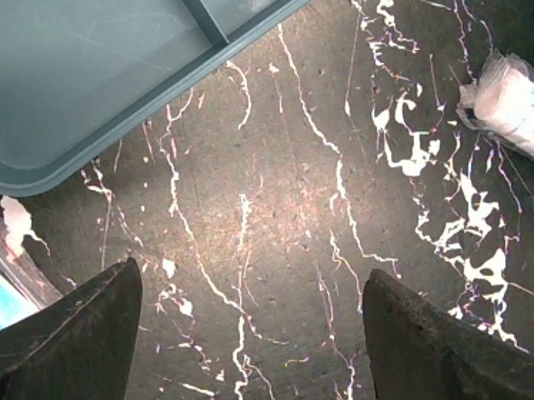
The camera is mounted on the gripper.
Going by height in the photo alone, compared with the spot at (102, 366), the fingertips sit higher.
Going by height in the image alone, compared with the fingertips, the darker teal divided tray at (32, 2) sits higher.
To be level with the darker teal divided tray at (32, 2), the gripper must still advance 0.12 m.
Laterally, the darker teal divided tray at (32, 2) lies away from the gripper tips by 0.09 m left.
